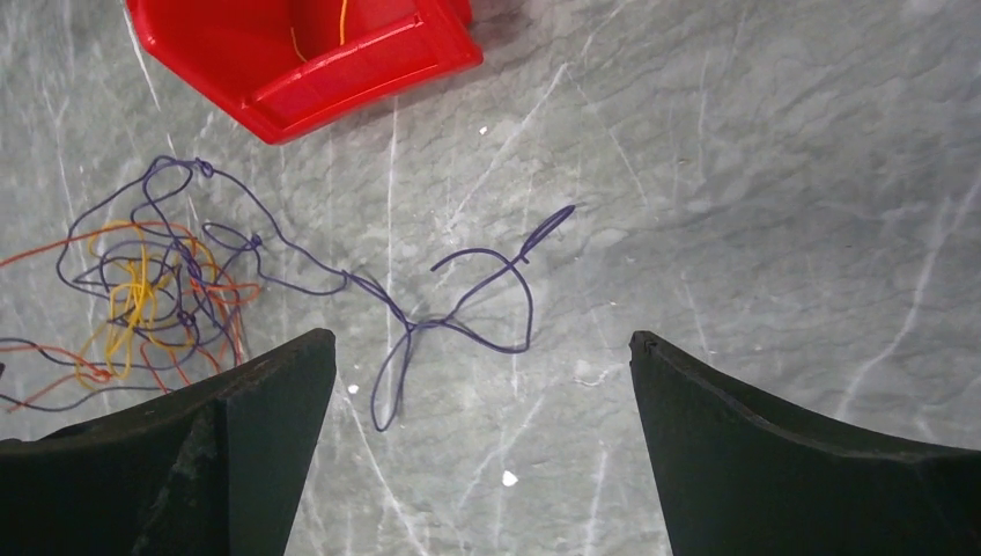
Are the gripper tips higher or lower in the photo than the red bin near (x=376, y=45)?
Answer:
The gripper tips are lower in the photo.
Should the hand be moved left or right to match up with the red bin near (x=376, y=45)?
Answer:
From what I can see, left.
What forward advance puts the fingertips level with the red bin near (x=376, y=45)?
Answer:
Estimated 0.114 m.
